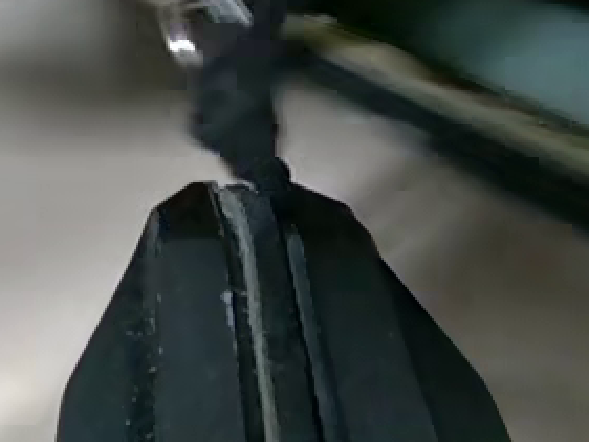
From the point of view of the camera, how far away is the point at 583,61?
4.02 inches

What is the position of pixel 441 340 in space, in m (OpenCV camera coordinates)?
(0.012, 0.010, 0.073)

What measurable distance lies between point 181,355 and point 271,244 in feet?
0.051

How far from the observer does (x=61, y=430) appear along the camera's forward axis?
0.064m

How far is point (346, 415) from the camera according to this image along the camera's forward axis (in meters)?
0.065

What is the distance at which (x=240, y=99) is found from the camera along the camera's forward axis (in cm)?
8.7

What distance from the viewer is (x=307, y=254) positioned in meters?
0.077

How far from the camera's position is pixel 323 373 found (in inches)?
2.65

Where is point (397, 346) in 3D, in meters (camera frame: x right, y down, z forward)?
(0.008, 0.010, 0.071)

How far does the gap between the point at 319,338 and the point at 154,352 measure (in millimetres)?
13

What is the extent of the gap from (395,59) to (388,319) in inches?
1.69

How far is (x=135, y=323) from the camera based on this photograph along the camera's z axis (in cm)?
7.0

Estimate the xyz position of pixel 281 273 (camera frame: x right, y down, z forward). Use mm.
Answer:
(-1, 4, 74)

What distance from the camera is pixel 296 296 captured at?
73mm

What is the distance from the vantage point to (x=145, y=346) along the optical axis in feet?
0.223
